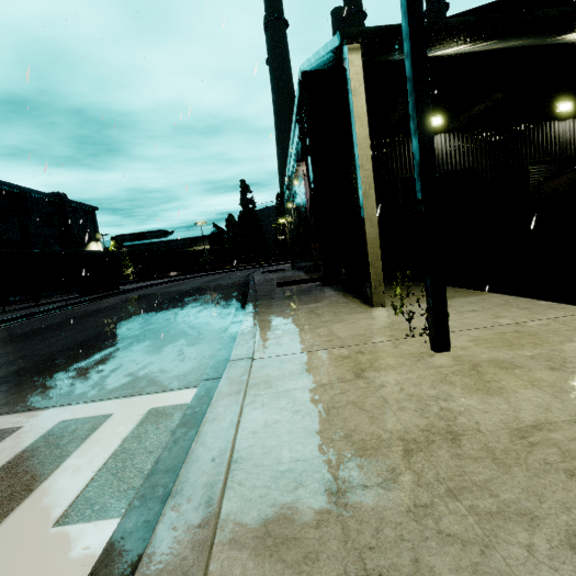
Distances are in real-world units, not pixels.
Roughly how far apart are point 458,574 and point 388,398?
1673 millimetres

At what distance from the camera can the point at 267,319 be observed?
7628 mm

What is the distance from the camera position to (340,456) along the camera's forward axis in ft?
7.49

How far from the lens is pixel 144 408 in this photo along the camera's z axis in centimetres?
426

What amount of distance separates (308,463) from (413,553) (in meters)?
0.86

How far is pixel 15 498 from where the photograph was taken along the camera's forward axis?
109 inches

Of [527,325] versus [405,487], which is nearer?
[405,487]

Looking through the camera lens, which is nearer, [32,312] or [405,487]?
[405,487]

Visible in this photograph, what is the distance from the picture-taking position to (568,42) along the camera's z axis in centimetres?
1189

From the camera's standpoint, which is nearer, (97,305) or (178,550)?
(178,550)

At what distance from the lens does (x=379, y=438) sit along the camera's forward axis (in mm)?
2440

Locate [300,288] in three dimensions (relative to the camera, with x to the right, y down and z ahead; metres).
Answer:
(0.48, 0.02, 13.67)

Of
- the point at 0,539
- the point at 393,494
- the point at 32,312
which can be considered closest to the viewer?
the point at 393,494

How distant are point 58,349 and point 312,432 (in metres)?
8.46

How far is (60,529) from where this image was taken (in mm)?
2359

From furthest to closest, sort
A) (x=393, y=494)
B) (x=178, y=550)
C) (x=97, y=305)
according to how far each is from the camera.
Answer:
(x=97, y=305), (x=393, y=494), (x=178, y=550)

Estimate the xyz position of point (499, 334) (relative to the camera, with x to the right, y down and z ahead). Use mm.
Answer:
(2739, 601, 4464)

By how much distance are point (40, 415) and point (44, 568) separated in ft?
9.84

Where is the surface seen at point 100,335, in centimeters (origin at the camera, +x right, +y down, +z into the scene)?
(-534, 136, 1014)

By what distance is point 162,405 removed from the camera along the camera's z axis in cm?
428

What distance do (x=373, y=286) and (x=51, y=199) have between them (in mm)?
66056

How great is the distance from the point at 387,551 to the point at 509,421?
1.44 meters

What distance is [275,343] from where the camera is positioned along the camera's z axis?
5.43 metres
